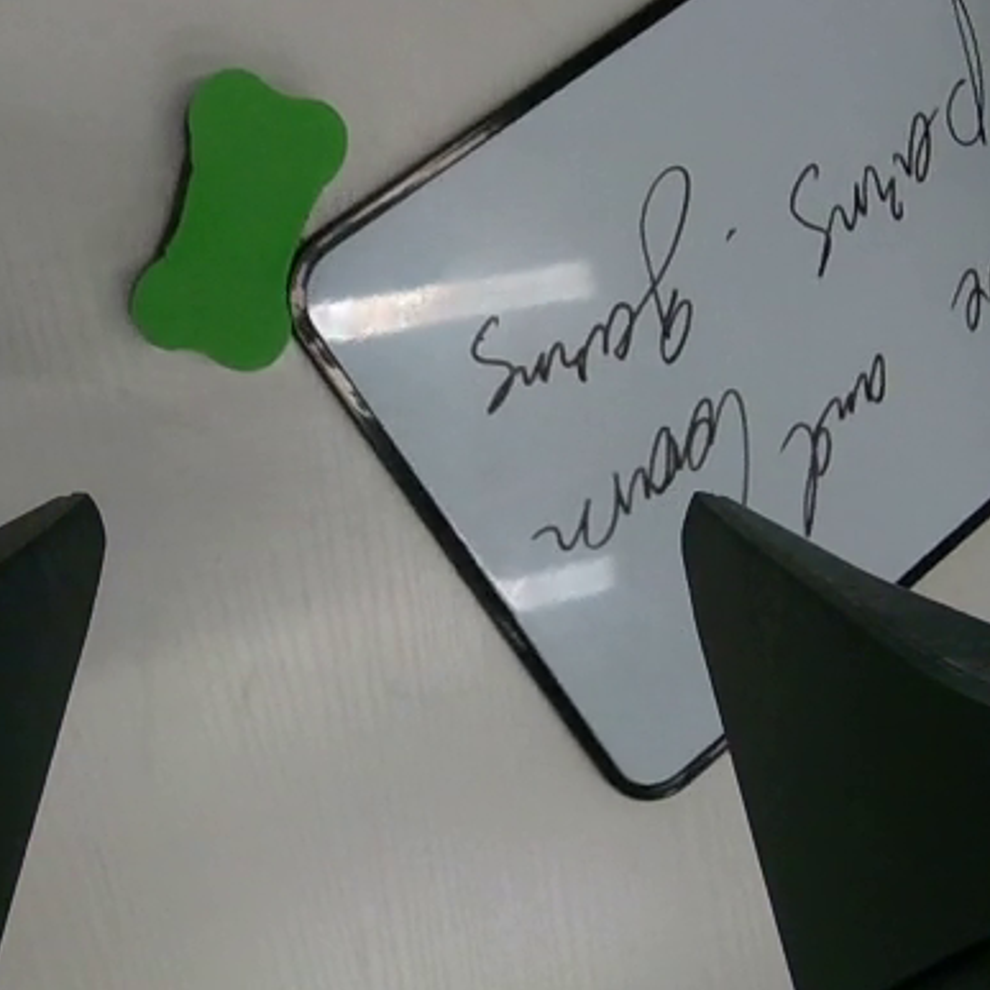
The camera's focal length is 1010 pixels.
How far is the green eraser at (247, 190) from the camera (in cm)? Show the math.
Physical size: about 6.9 cm
Edges: (199, 348), (278, 94)
Apparent size = sqrt((278 - 199)^2 + (348 - 94)^2) = 266 px
Depth = focal length * physical size / apparent size = 1010 * 6.9 / 266 = 26.2 cm
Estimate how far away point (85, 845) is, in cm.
27.1
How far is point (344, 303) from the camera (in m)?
0.274
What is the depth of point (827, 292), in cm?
31.5
